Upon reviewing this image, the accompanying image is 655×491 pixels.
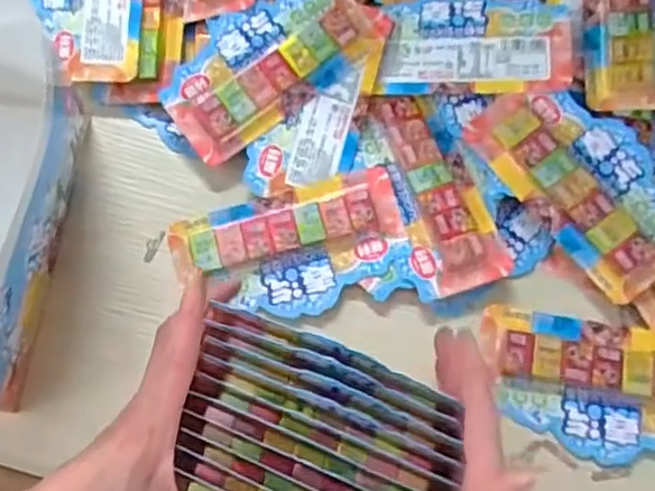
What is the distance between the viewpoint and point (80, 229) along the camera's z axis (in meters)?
0.418

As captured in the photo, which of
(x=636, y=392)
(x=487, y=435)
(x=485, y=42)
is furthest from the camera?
(x=485, y=42)

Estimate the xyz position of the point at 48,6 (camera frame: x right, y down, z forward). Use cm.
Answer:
(-18.8, -16.2, 43.1)

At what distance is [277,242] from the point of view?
16.17 inches

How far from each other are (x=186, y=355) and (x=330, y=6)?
0.256 m

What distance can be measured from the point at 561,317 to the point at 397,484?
152 millimetres

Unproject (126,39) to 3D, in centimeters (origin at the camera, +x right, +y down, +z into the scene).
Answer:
(-13.4, -13.7, 43.0)

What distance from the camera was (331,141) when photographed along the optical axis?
43.6 centimetres

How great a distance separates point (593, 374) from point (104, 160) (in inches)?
13.03

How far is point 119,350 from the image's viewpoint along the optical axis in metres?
0.405

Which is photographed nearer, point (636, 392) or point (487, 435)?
point (487, 435)

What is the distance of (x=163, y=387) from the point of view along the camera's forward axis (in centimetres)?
32.2

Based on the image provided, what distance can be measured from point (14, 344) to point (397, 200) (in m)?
0.245

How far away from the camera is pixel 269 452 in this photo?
1.154 ft

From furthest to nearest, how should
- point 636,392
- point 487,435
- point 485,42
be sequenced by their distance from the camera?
point 485,42 → point 636,392 → point 487,435

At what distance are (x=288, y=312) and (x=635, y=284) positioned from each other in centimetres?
21.3

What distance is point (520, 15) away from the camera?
1.474ft

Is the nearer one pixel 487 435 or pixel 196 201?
pixel 487 435

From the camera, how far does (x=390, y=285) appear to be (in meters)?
0.415

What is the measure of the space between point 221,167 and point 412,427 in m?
0.197

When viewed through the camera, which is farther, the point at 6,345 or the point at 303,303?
the point at 303,303

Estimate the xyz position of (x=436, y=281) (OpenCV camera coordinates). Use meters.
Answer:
(0.067, 0.022, 0.416)

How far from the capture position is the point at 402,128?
44.1 centimetres
